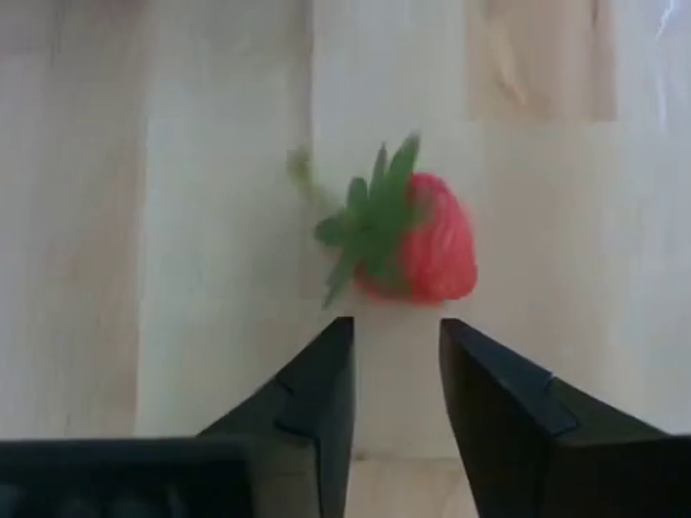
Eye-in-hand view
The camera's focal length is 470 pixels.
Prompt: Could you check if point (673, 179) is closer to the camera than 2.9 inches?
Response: no

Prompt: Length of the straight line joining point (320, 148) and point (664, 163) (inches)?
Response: 3.9 inches

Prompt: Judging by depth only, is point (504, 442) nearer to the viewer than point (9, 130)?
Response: yes

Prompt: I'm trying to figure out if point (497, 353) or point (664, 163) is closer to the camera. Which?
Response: point (497, 353)

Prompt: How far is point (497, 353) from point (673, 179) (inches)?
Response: 3.6 inches

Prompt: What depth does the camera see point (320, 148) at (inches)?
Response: 5.2 inches

